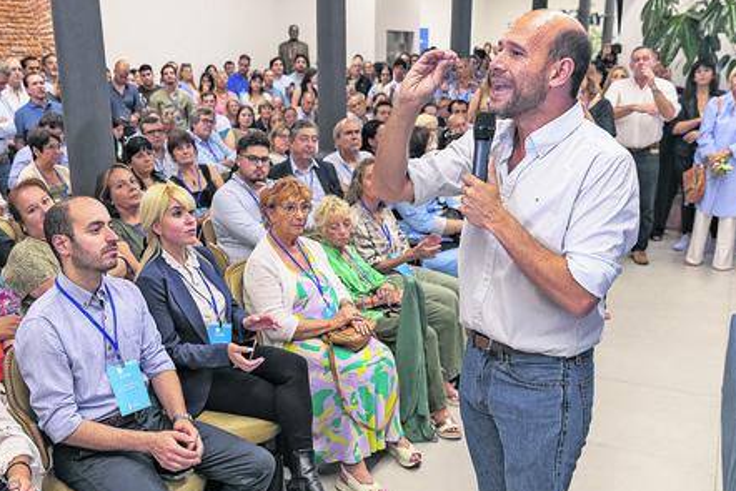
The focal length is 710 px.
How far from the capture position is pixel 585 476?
299 centimetres

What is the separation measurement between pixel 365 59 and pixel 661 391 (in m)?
11.7

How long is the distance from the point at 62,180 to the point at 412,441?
8.85 feet

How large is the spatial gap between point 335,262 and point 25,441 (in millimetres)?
1717

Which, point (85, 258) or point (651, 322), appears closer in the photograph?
point (85, 258)

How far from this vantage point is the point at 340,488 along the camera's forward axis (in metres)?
2.87

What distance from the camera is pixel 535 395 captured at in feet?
5.24

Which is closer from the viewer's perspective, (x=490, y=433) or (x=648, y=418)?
(x=490, y=433)

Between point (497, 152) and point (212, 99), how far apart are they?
6596 mm

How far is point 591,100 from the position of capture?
603 centimetres

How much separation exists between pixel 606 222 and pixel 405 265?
230 centimetres

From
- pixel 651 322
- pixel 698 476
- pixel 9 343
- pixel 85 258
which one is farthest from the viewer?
pixel 651 322

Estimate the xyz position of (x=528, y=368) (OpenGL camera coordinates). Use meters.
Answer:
(0.36, -0.28, -1.61)

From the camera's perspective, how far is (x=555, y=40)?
1.53 metres

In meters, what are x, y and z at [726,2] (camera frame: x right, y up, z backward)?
(3.52, 2.38, -7.54)

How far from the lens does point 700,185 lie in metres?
6.11

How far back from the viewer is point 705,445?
3.28 metres

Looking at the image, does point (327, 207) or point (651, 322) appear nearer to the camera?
point (327, 207)

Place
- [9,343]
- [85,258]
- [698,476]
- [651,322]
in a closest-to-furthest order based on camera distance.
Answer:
1. [85,258]
2. [9,343]
3. [698,476]
4. [651,322]

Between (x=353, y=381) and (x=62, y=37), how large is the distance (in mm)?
2213

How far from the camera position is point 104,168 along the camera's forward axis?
365 centimetres

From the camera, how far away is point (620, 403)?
12.1ft

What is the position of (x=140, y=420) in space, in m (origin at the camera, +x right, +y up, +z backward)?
(-0.72, -0.55, -2.15)
